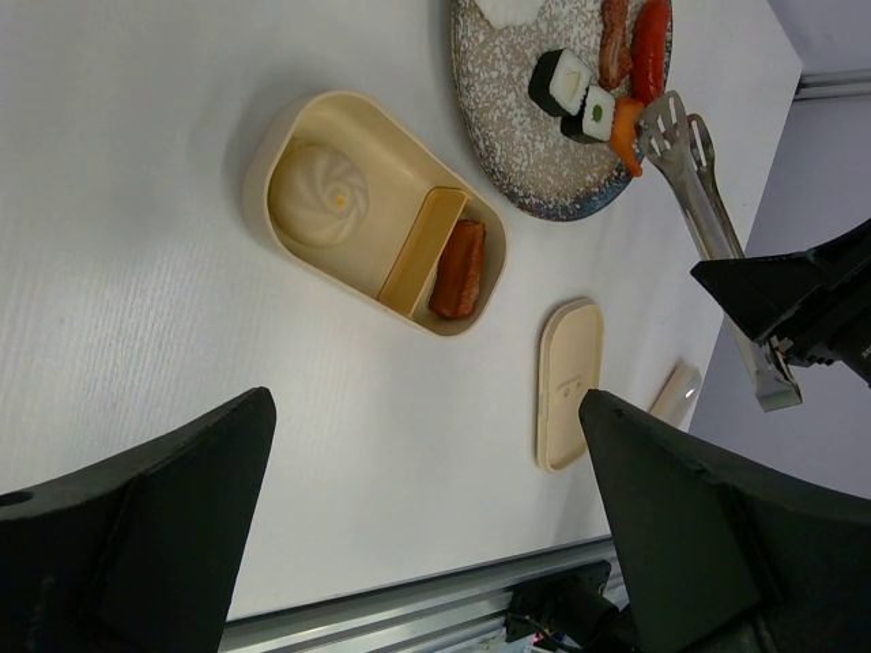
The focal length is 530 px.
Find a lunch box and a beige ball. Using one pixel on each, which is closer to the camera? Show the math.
Lunch box: at (395, 163), depth ~ 36.0 cm
Beige ball: at (320, 197), depth ~ 29.6 cm
Depths: 29.6 < 36.0
Closer to the camera: beige ball
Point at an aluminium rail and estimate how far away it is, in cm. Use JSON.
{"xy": [408, 612], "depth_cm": 48.7}
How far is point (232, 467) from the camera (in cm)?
11.5
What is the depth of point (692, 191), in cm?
40.2
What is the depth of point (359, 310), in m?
0.375
